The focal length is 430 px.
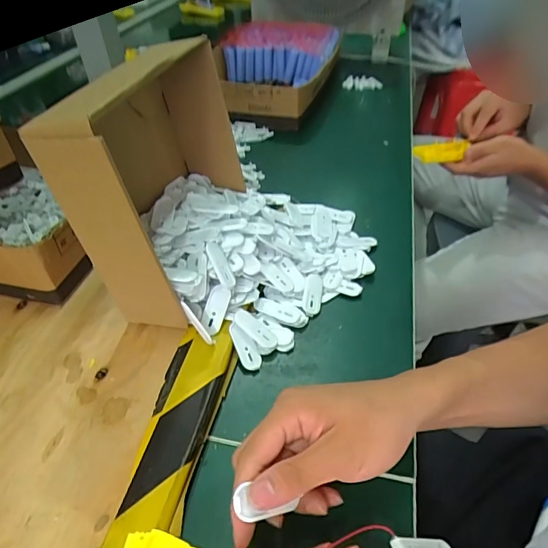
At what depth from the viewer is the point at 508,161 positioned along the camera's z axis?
696 mm

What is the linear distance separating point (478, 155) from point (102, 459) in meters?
0.683

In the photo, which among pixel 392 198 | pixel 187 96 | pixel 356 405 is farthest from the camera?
pixel 392 198

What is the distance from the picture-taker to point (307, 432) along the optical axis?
265 millimetres

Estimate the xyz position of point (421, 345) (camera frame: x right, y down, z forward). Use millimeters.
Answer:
(263, 129, 769)

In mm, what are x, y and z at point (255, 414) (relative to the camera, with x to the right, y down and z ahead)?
(-16, 116, 358)

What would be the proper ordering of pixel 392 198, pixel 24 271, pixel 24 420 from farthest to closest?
pixel 392 198 → pixel 24 271 → pixel 24 420

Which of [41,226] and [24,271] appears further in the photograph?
[41,226]

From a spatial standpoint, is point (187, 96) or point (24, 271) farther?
point (187, 96)

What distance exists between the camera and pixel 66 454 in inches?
12.79

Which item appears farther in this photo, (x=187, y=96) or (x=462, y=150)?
(x=462, y=150)

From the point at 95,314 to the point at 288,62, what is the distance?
2.202 ft

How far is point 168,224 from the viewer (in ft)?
1.342

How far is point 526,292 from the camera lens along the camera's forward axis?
0.694 meters

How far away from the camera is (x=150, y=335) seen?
40.3 cm

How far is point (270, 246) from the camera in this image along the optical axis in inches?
18.20

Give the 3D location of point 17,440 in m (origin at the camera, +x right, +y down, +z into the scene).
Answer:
(-0.198, 0.129, 0.335)

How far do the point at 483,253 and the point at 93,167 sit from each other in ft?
2.124

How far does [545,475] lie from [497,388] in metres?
0.132

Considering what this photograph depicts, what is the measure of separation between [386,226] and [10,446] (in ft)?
1.474

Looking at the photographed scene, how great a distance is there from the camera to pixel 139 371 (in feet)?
1.237

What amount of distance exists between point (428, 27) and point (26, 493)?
2404 mm

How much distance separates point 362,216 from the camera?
55.3 centimetres
